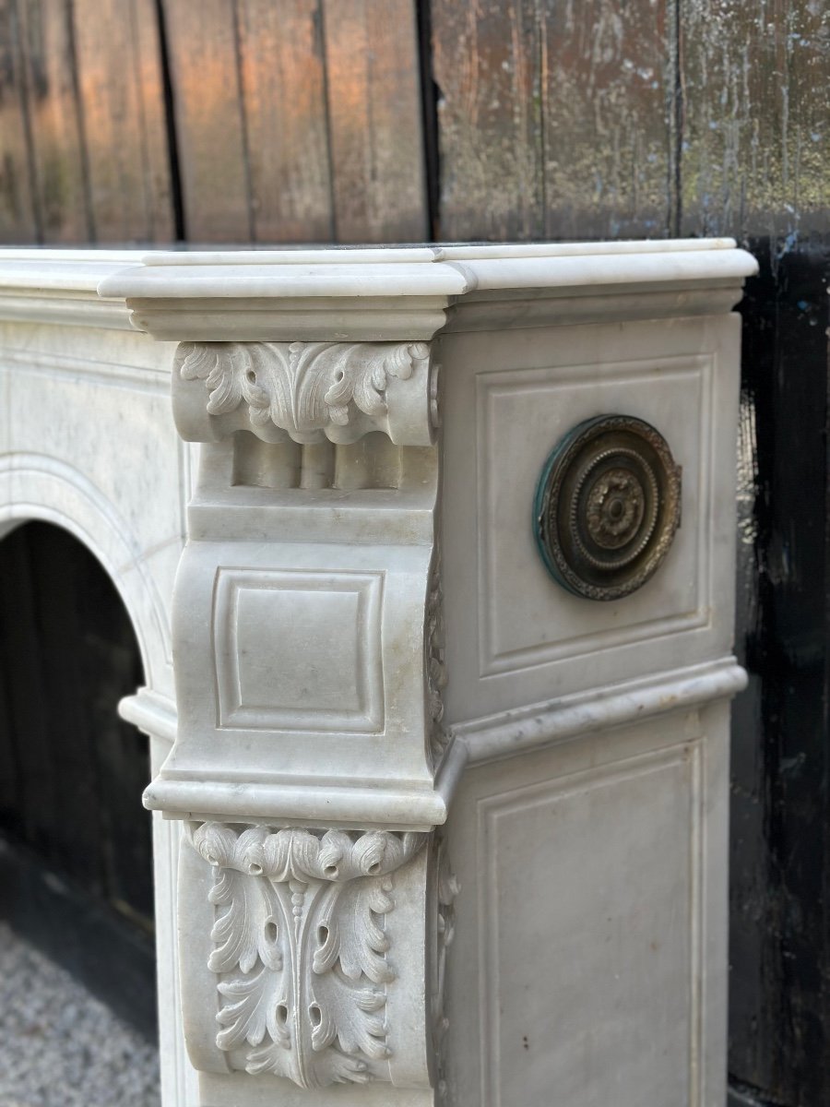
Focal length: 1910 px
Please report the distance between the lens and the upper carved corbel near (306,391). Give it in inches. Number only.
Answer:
43.0
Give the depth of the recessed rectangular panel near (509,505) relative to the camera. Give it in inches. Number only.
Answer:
46.8
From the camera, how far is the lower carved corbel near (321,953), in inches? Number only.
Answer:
44.7
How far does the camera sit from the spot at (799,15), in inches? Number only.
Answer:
49.8
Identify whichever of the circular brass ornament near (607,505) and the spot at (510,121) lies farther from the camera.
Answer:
spot at (510,121)
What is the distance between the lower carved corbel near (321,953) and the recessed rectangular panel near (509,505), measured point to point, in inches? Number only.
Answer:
11.6
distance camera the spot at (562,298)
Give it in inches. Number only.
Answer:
45.9
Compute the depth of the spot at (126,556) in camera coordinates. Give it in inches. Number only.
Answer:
50.3
